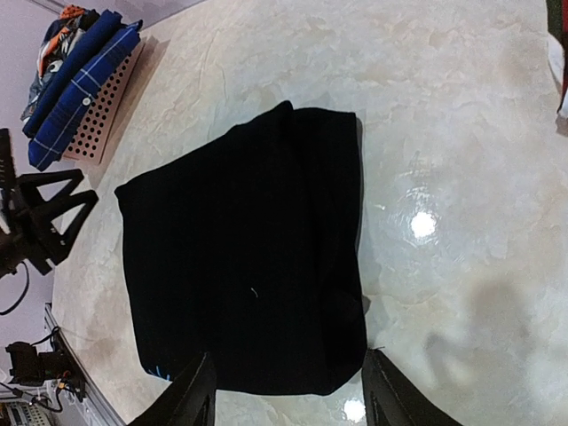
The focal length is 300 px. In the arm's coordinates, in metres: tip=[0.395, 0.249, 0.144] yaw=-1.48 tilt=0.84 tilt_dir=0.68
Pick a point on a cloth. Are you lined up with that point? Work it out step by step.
Cloth: at (271, 333)
Where the gripper would land if lowered vertically: (383, 319)
Offset right in the picture ≈ -0.068 m
Offset up in the picture ≈ -0.006 m
Picture right, in the arm's axes = (cos(yaw), sin(yaw)) = (cos(-1.48), sin(-1.48)) = (0.091, -0.996)
Picture up, in the arm's axes = (-sin(yaw), cos(yaw)) = (0.996, 0.091)
Move = offset right × picture right + offset up × picture up = -0.068 × (0.091, -0.996) + (-0.006) × (0.996, 0.091) = (-0.012, 0.067) m
Goal = tip + move = (0.395, 0.249) + (-0.012, 0.067) = (0.383, 0.316) m
Length of the move = √((-0.012)² + 0.067²) = 0.068 m
Lined up (within 0.02 m)? 0.068 ≥ 0.02, so no
